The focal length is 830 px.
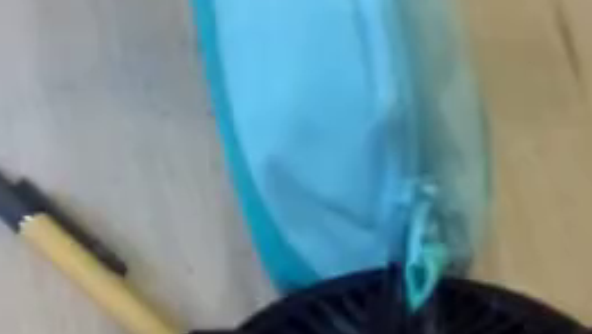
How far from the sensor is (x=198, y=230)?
0.279 metres

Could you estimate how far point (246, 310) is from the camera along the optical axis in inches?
10.60

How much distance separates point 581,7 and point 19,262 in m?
0.218

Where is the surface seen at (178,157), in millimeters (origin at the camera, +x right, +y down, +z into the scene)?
(-39, -3, 288)

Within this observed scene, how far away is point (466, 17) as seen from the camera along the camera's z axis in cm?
30.7

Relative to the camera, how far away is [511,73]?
299mm

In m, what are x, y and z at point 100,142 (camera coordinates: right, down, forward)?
(-0.064, -0.008, 0.289)

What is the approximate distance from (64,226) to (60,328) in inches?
1.27

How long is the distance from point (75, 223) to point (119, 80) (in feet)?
0.171

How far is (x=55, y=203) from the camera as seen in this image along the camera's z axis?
0.282 m

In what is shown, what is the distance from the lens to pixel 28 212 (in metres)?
0.272

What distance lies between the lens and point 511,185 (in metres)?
0.286

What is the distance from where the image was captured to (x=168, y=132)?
29.1cm

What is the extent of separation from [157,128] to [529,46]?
13.6 cm

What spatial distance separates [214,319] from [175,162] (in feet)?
0.181

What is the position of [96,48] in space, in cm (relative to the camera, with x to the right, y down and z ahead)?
(-6.7, -4.0, 30.1)

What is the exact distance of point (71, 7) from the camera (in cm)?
30.7
